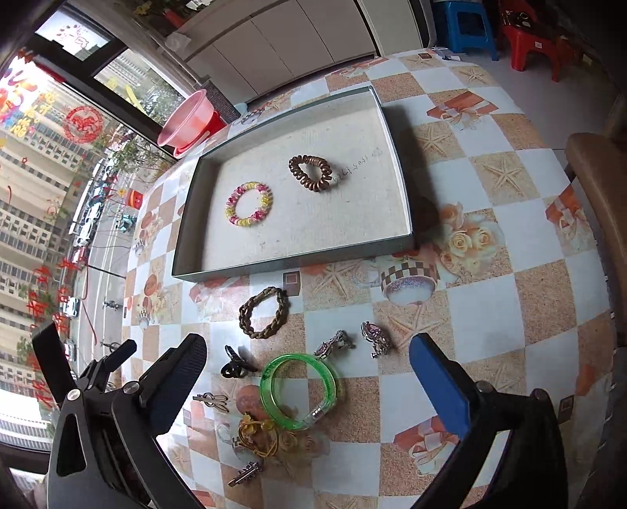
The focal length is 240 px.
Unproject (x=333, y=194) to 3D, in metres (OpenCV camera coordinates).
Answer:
(0.027, -0.077, 0.244)

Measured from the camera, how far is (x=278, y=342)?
23.1cm

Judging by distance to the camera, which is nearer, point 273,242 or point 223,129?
point 273,242

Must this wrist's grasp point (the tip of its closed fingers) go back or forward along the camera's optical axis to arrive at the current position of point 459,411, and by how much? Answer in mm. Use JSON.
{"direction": "back", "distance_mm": 70}

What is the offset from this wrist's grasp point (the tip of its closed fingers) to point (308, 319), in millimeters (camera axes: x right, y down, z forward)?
(1, 12, 95)

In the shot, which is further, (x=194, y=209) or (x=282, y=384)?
(x=194, y=209)

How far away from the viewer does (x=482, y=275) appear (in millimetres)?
163

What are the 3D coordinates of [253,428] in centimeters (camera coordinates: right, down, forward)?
(-5.6, 16.9, 20.8)

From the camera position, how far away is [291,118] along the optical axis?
284 mm

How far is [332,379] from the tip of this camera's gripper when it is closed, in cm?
8.7

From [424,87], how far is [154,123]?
4.737 feet

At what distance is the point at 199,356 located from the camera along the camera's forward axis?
97mm

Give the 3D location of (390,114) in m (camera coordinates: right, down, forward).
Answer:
(0.105, -0.194, 0.246)

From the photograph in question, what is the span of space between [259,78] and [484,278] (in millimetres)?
1724

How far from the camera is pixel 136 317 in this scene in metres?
0.380

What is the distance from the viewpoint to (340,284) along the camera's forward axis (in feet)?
0.719

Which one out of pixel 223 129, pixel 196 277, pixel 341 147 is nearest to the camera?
pixel 341 147

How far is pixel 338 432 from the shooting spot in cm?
17.9

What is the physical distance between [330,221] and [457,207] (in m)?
0.127

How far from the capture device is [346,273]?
220 mm

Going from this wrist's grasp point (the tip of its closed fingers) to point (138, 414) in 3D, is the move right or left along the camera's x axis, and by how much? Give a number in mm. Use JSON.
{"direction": "left", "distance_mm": 54}

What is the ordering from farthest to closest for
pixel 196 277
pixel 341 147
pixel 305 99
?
pixel 305 99
pixel 196 277
pixel 341 147

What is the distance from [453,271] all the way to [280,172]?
23.0 centimetres

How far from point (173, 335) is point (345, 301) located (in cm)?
26.3

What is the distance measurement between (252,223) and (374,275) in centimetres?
15.7

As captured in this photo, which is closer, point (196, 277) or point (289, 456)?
point (289, 456)

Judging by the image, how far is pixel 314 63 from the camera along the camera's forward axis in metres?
1.133
